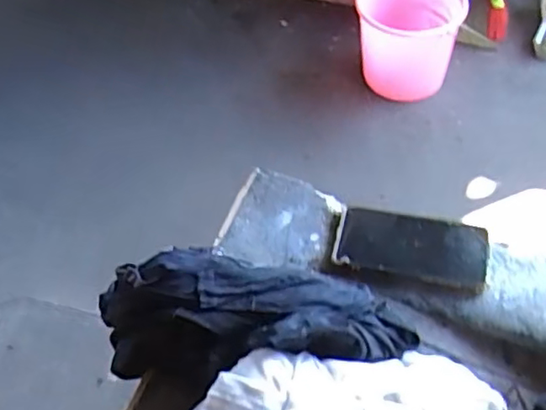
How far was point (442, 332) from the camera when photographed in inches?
22.78

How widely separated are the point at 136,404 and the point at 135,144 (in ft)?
5.19

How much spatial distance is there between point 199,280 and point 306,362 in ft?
0.37

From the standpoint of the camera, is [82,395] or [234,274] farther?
[82,395]

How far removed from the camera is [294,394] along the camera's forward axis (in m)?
0.43

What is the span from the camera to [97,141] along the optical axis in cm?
202.2

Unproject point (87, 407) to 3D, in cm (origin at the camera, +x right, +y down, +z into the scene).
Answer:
(-38.2, 42.0, 130.6)

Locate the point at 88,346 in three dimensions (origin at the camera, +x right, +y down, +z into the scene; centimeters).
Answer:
(-39.9, 30.7, 136.9)

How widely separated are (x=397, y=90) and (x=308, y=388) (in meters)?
1.56

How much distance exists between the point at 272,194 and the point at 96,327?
0.87 metres

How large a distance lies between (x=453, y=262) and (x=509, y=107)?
1341 mm

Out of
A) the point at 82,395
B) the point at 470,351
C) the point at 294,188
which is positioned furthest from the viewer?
the point at 82,395

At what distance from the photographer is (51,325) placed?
139.8cm

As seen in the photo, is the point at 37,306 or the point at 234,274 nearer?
the point at 234,274

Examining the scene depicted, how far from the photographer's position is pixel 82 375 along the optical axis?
4.401 feet

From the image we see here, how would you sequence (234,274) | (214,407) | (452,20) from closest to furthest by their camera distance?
(214,407)
(234,274)
(452,20)

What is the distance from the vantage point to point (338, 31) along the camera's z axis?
7.042 feet

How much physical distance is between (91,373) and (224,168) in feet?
2.54

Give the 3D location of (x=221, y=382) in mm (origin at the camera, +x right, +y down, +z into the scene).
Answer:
(-37, 130, 454)

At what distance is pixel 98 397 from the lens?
130.9 cm

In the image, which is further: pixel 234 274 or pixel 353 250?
pixel 353 250

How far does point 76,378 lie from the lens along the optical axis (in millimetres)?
1338

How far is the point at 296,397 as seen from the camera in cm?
42.3
